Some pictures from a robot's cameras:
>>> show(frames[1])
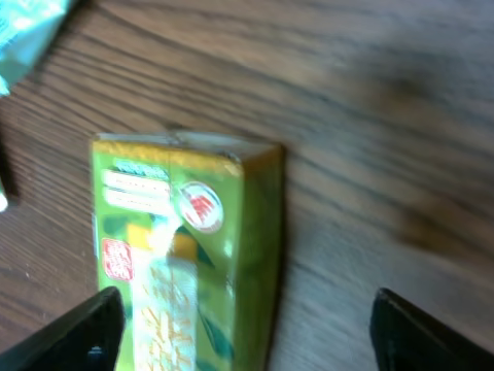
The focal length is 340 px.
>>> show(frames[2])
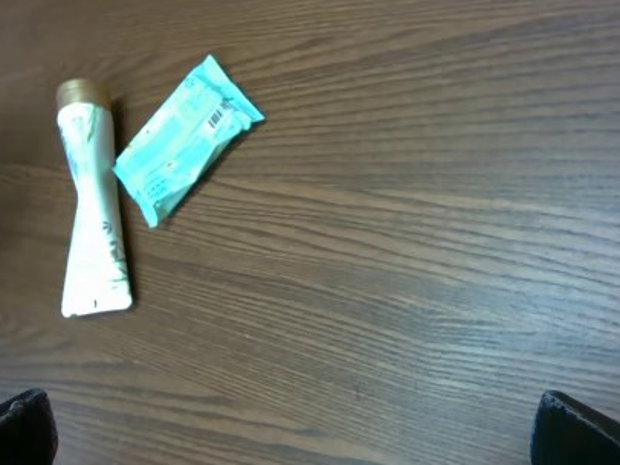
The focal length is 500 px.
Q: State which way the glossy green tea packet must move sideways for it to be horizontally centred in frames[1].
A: right
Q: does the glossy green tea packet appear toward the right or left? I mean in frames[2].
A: left
